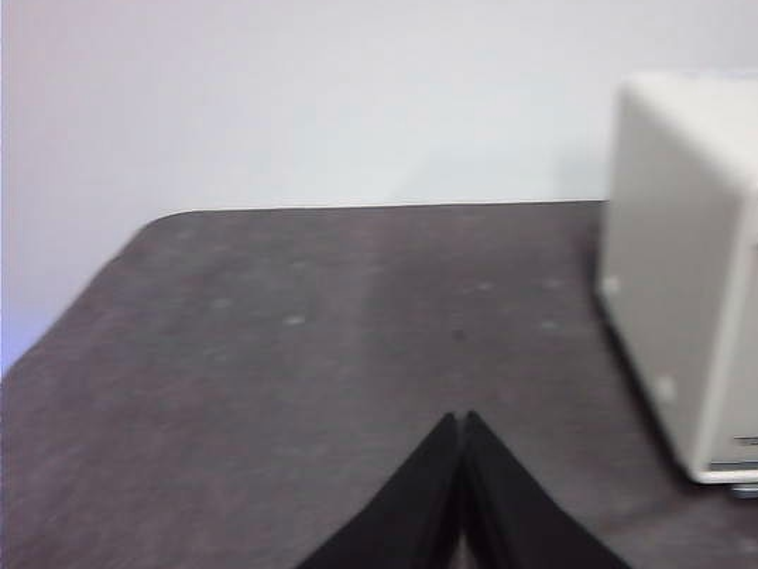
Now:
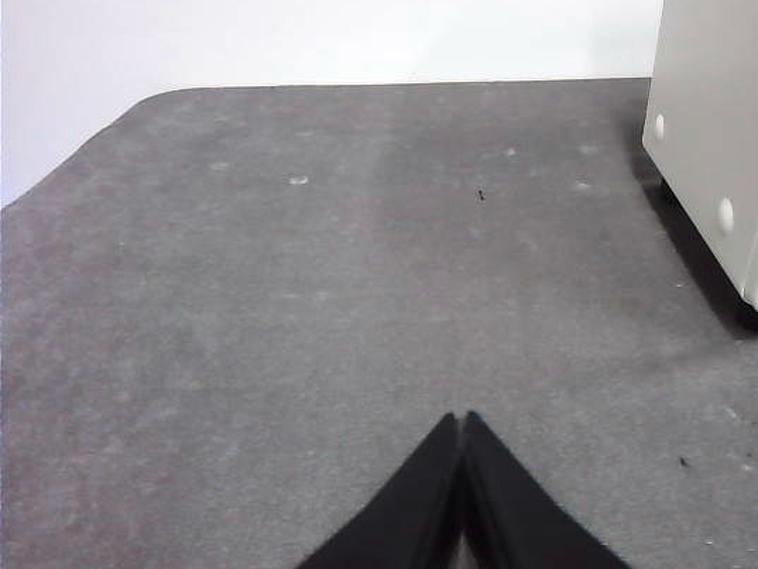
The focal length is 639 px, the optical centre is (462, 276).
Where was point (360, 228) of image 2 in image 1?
[352, 373]
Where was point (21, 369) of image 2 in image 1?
[56, 533]
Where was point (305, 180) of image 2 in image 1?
[300, 319]
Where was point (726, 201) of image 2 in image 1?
[668, 376]
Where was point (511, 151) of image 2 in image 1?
[486, 285]
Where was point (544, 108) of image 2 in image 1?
[515, 235]
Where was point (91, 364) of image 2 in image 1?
[117, 528]
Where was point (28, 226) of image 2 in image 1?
[48, 373]
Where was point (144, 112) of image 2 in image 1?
[148, 240]
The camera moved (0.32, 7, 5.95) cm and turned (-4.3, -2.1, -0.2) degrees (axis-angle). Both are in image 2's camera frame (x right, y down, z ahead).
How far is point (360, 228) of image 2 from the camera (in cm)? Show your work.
Same point in image 1: (352, 373)
Lens distortion: small
Corrected for the turn = (352, 373) rotated by (4.3, 2.1, 0.2) degrees = (377, 324)
Shift in y = 324 − 228 = 96 px
Pixels from centre = 324 − 276 = 48 px
Depth = (focal length × move down − pixels from centre × move ahead) ÷ shift = (639 × 7 − 48 × 5.95) ÷ 96 = (4473 − 285.6) ÷ 96 = 4187.4 ÷ 96 = 43.6 cm
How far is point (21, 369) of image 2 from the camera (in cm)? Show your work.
Same point in image 1: (56, 533)
Lens distortion: small
Corrected for the turn = (56, 533) rotated by (4.3, 2.1, 0.2) degrees = (97, 473)
Shift in y = 473 − 369 = 104 px
Pixels from centre = 473 − 276 = 197 px
Depth = (focal length × move down − pixels from centre × move ahead) ÷ shift = (639 × 7 − 197 × 5.95) ÷ 104 = (4473 − 1172.15) ÷ 104 = 3300.85 ÷ 104 = 31.7 cm
